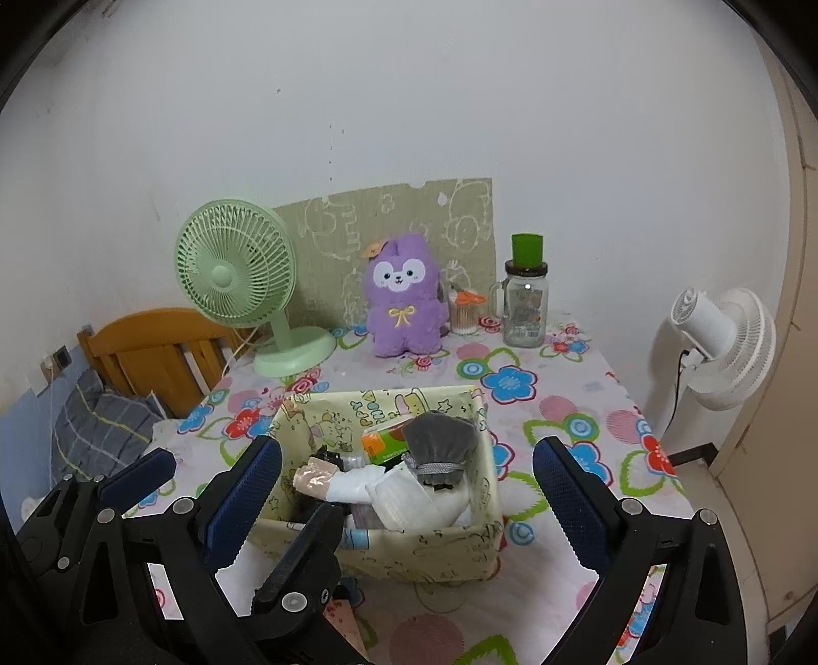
1. When handing tools across in bottom-to-top image order, which of the purple plush or the grey pouch passes over first?
the grey pouch
2. If each were laid down on its own shelf, which would need the longer shelf, the purple plush or the grey pouch?
the purple plush
3. If a claw at its widest opening fit the purple plush with no room to spare, could it pick up the grey pouch?
yes
4. If objects in the photo were listed from top to bottom, which of the grey pouch or the purple plush would come later?
the grey pouch
